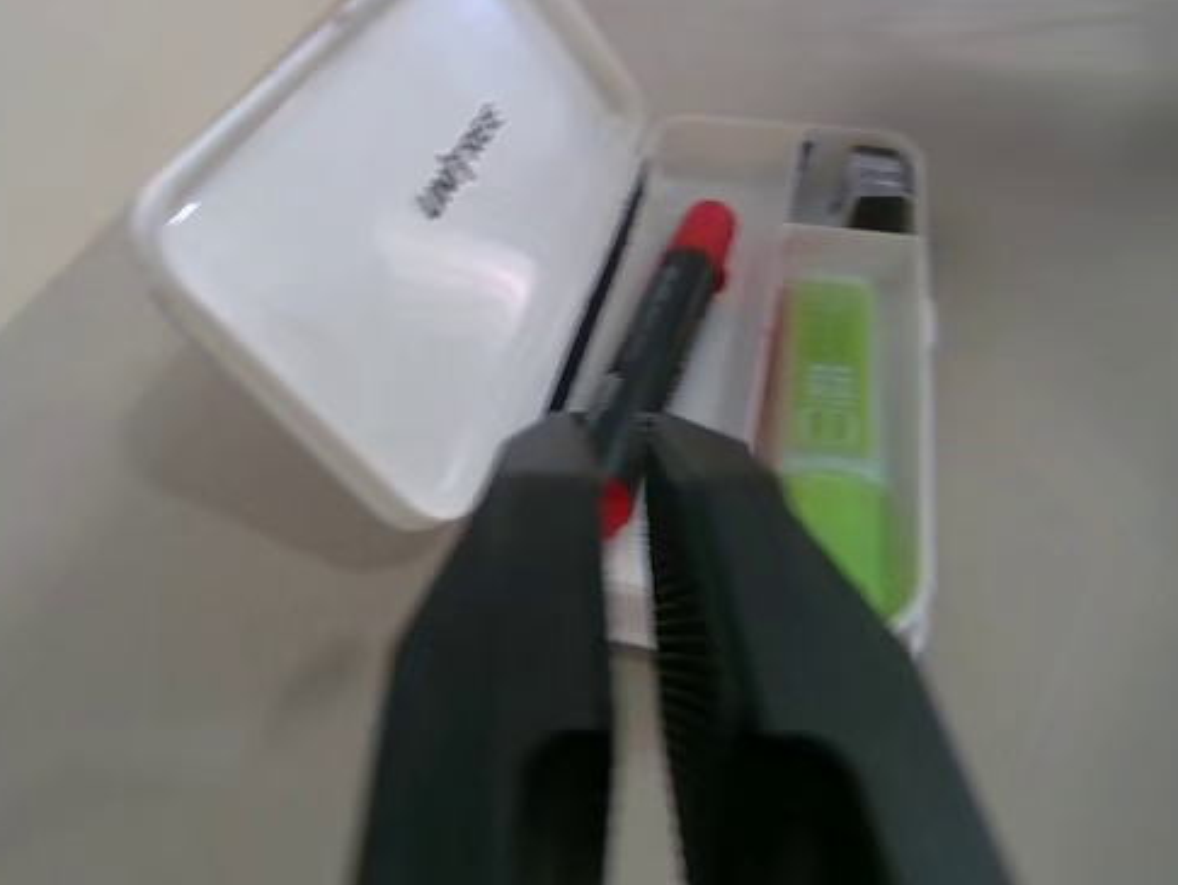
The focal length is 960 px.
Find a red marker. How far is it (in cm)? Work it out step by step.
Location: (638, 381)
Edges: (619, 352), (680, 376)
Size in pixels = √((680 - 619)² + (376 - 352)²) = 66 px
Real size ≈ 1.6 cm
Distance from the camera = focal length · real size / size in pixels = 960 · 1.6 / 66 = 23.3 cm
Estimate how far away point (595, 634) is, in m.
0.066
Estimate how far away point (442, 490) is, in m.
0.199
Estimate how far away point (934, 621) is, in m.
0.195
